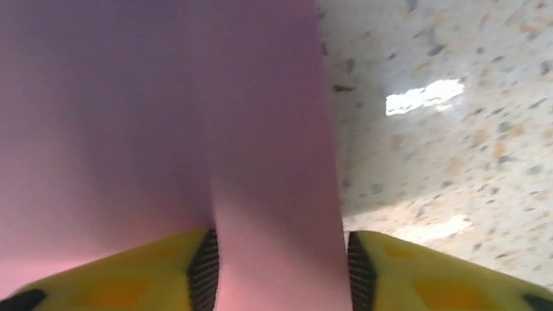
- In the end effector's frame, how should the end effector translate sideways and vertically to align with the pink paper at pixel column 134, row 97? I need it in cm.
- It's 3.0 cm left and 3.6 cm up.
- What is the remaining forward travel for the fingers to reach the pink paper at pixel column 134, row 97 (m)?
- The pink paper at pixel column 134, row 97: 0.006 m.
